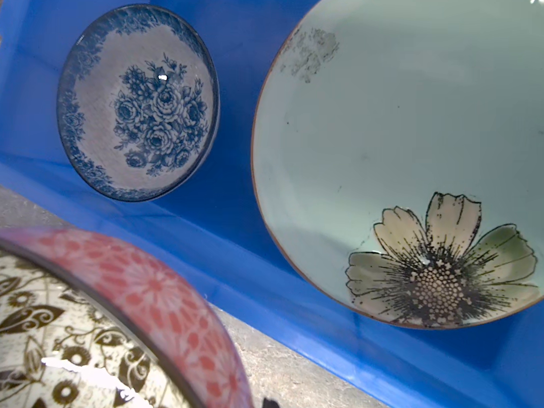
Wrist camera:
- Depth-wise, which is further back, point (255, 361) or point (449, 398)?
= point (255, 361)
- which of point (70, 88) and point (405, 360) does the camera see from farther away
= point (70, 88)
- What's the spatial distance between point (255, 361) and point (423, 281) (cm)? No need to be exact. Digits only.
= 14
- Where along the depth axis is point (537, 370), counting from the camera (cm)? No need to be exact. Digits only.
= 19
- what is distance between point (70, 88) and point (449, 398)
Measure in cm. No need to be exact. Digits only.
= 28
- If you measured straight from point (537, 370) to point (426, 284) with a ruler, what would you get (cm)? No need to be exact. Digits only.
= 7
- Depth of point (423, 281) from the viewer (cm)? No need to be exact. Digits only.
= 21
